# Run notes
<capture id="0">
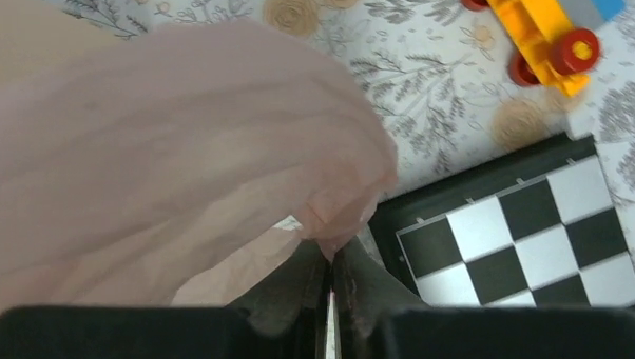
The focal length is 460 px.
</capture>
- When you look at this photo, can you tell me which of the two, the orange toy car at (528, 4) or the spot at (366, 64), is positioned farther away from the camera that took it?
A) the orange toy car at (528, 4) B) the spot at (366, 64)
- B
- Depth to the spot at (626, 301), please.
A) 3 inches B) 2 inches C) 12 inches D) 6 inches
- C
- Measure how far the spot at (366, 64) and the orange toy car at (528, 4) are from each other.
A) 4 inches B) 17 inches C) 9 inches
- A
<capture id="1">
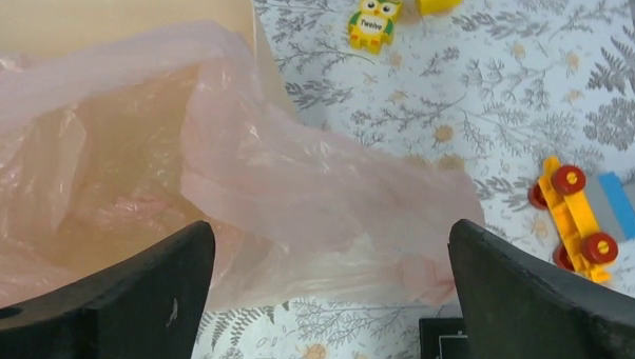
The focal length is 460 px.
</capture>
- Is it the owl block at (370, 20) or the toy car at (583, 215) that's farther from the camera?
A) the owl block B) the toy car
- A
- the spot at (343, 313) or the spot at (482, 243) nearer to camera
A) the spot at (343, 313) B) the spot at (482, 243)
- B
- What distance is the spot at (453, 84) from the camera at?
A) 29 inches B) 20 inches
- B
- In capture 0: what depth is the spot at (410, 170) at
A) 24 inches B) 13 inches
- B
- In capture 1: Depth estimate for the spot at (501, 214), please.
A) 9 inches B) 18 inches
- B
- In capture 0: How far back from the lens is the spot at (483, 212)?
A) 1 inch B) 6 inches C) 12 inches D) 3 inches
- C
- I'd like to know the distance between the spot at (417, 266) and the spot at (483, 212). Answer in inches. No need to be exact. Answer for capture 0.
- 2 inches
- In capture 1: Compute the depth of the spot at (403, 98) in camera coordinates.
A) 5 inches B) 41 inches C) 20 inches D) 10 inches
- C
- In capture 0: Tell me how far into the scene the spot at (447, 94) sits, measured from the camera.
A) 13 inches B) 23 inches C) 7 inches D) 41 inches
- A
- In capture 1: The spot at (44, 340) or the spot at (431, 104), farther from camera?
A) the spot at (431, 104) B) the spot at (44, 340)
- A
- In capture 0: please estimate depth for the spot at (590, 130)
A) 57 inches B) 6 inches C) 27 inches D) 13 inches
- D
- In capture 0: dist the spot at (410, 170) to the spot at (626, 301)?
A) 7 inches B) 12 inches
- A
